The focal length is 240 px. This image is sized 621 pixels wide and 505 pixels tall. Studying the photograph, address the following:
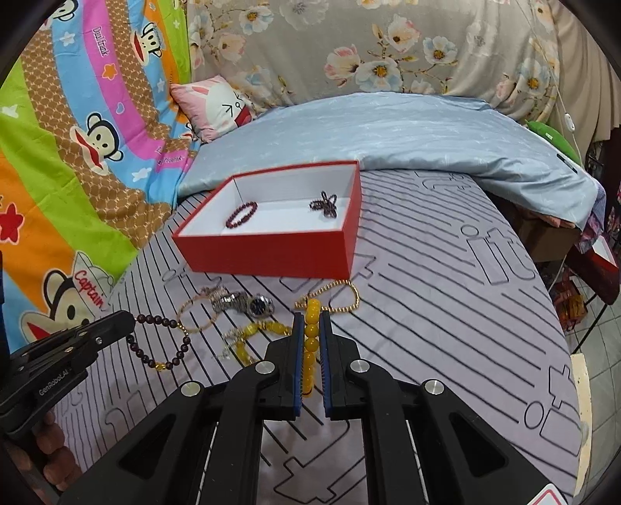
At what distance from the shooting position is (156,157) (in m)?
0.578

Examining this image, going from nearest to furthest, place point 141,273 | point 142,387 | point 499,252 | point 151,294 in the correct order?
point 142,387 < point 499,252 < point 151,294 < point 141,273

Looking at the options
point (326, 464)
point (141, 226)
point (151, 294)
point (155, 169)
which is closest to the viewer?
point (326, 464)

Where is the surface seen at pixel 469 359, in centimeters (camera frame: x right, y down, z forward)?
(13.5, 8.5, 16.3)

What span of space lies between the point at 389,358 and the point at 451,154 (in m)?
0.425

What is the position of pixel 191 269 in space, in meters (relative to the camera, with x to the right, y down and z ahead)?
(-0.182, 0.012, 0.330)

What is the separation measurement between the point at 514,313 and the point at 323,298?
206 mm

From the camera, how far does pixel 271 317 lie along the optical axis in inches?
9.62

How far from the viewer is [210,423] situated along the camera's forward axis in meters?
0.057

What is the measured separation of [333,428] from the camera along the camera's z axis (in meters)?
0.153

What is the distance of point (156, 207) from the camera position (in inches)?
20.18

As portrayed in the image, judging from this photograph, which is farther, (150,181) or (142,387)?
(150,181)

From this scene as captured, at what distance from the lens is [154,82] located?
56.0 centimetres

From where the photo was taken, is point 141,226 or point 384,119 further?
point 384,119

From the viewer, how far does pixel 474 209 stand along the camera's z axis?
30.4 centimetres

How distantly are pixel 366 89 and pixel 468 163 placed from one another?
85.4 cm

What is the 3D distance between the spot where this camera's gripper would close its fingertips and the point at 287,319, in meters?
0.115

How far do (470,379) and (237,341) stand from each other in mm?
220

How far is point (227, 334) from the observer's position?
234 millimetres

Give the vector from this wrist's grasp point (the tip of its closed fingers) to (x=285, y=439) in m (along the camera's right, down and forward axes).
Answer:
(-0.022, 0.105, 0.022)

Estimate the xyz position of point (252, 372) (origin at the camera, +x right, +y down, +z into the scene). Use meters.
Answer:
(-0.019, 0.036, 0.070)

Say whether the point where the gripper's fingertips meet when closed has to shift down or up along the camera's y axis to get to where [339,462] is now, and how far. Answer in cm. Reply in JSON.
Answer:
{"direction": "down", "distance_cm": 11.1}

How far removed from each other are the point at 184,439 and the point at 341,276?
22.5cm

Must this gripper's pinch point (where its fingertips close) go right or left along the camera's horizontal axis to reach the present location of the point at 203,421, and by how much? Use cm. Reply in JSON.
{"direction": "left", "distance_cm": 3.3}

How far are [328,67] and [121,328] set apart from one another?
1.228 meters

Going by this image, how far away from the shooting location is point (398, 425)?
47mm
